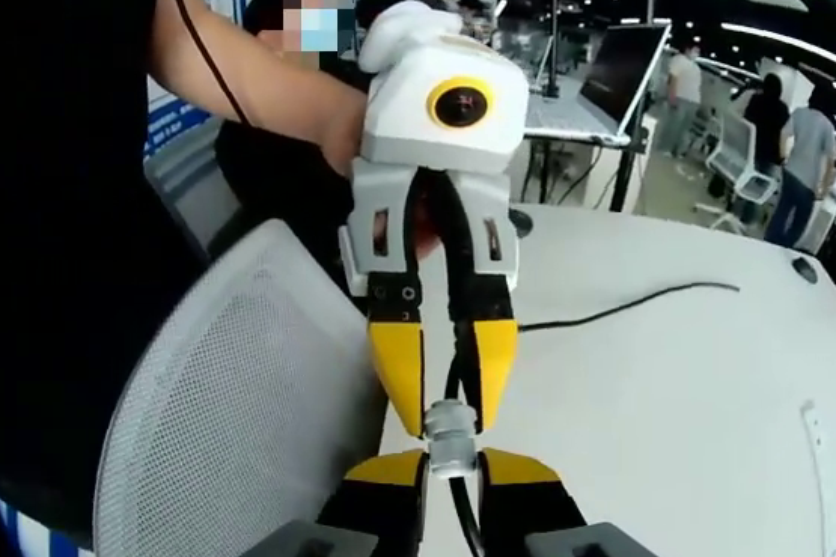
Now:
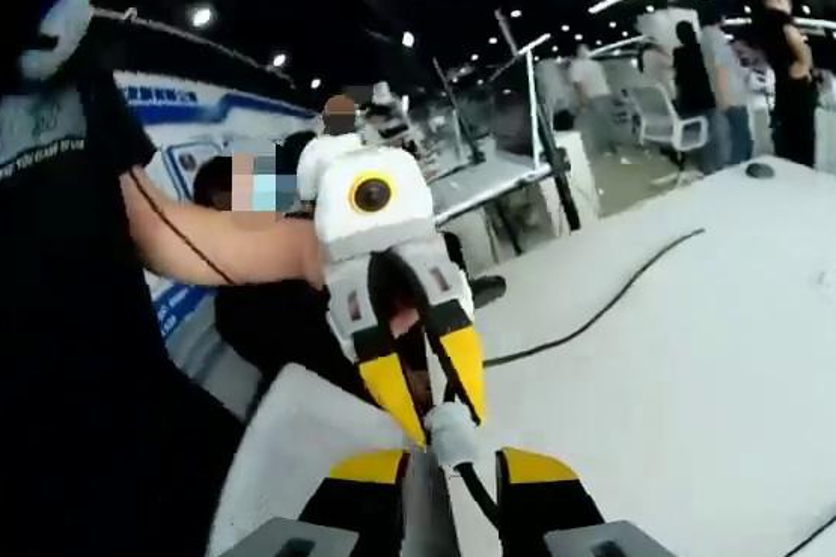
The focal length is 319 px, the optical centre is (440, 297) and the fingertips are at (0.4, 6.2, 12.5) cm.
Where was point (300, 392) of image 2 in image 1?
[274, 253]
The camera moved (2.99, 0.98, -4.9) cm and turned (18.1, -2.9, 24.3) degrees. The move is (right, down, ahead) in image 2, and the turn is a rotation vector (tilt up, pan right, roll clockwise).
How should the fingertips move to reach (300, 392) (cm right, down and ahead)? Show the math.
Match in image 1: (274, 253)
Lens distortion: too large to triangulate
Depth by eye ≈ 32.5 cm
Right of the camera ≈ -15.8 cm
Down from the camera ≈ 10.8 cm
Offset = (right, down, depth) − fingertips = (-15.8, 10.8, 32.5) − (0.4, 6.2, 12.5) = (-16.2, 4.6, 20.0) cm
Is that point where the fingertips would close? no
